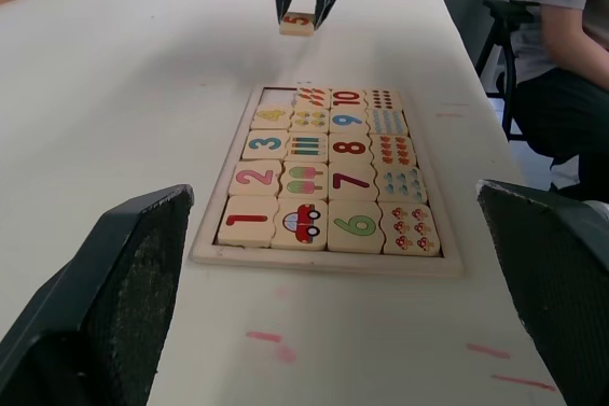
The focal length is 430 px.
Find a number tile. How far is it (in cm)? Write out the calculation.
Pixel: (302, 218)
Opposite edges: (274, 223), (326, 225)
Size in pixels = √((326 - 274)² + (225 - 223)²) = 52 px
Real size ≈ 2.7 cm
Distance = focal length × real size / size in pixels = 430 × 2.7 / 52 = 22.3 cm
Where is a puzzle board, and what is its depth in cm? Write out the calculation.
Pixel: (326, 187)
Opposite edges: (220, 173), (437, 183)
Size in pixels = √((437 - 220)² + (183 - 173)²) = 217 px
Real size ≈ 13.1 cm
Distance = focal length × real size / size in pixels = 430 × 13.1 / 217 = 26.0 cm
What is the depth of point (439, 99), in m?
0.355
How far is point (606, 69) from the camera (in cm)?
91.4
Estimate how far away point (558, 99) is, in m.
0.959
